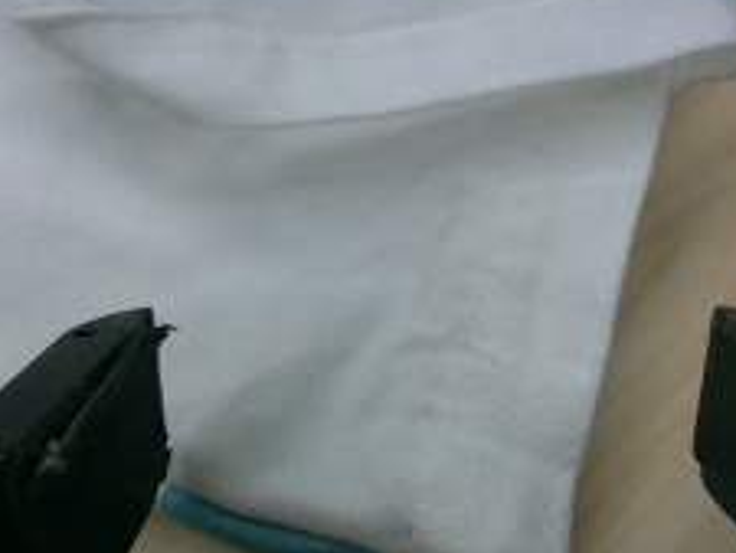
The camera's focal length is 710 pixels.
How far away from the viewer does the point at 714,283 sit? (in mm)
Around 149 millimeters

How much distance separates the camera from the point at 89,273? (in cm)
Around 15.5 centimeters

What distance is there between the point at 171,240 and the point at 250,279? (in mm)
Around 23 millimeters

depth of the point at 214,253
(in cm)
Around 15.6 centimeters

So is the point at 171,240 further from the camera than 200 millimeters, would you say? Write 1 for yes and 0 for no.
0

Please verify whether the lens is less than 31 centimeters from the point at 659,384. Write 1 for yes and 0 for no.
1

